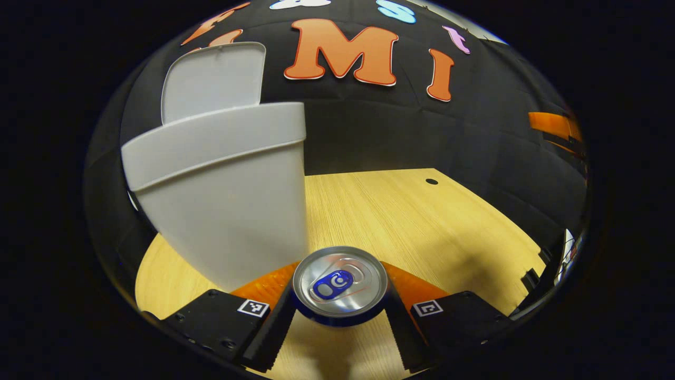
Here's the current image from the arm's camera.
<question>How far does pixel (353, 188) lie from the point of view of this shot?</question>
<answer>~0.561 m</answer>
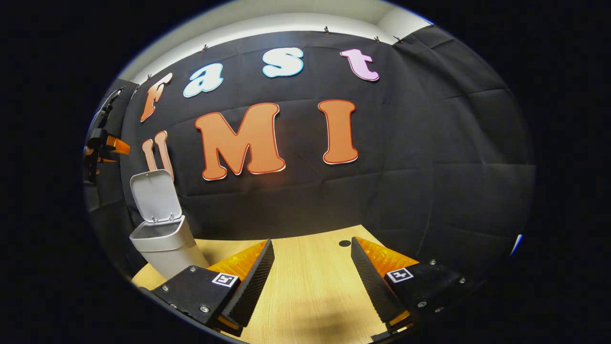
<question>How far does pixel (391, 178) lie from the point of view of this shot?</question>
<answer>~0.690 m</answer>
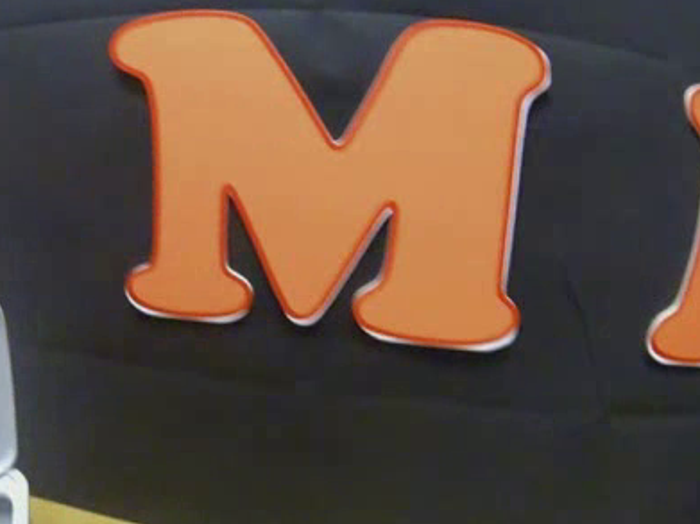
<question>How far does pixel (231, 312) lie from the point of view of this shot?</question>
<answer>~0.523 m</answer>
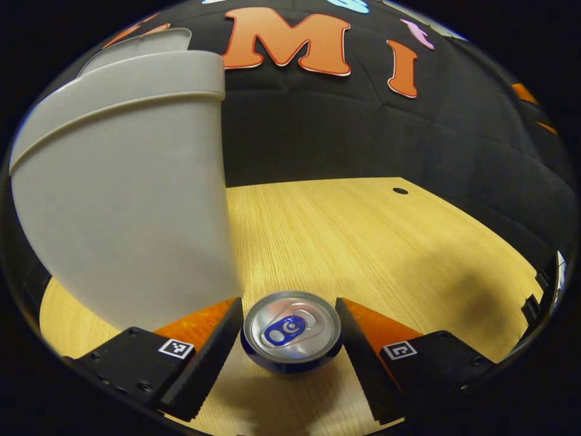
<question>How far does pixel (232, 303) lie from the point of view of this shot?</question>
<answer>~0.132 m</answer>
